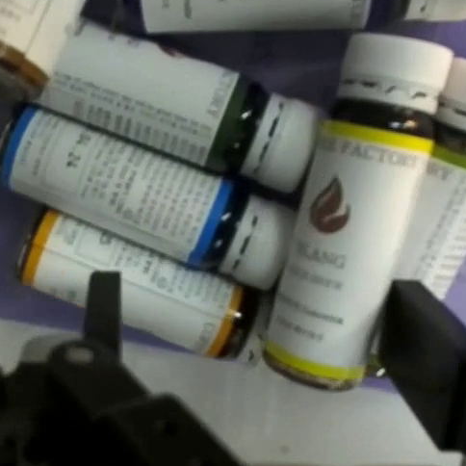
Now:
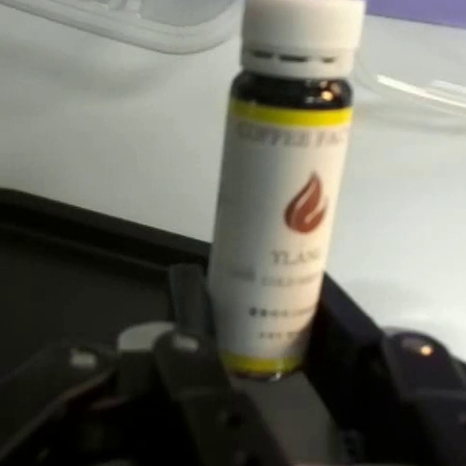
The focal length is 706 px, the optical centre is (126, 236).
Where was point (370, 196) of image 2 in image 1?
out of view
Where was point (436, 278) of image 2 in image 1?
out of view
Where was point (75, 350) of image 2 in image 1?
on the gripper
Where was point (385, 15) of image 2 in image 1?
out of view
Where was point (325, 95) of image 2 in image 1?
moved
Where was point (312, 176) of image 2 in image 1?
moved
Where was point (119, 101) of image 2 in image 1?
out of view
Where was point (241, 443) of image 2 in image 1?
on the gripper
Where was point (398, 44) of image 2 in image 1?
out of view
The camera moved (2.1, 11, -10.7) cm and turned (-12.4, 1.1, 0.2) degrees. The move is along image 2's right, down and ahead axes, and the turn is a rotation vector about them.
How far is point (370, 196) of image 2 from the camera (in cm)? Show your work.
Match in image 1: out of view, so can't triangulate
Estimated depth ≈ 36.2 cm
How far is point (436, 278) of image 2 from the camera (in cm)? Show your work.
Match in image 1: out of view, so can't triangulate
Estimated depth ≈ 38.0 cm
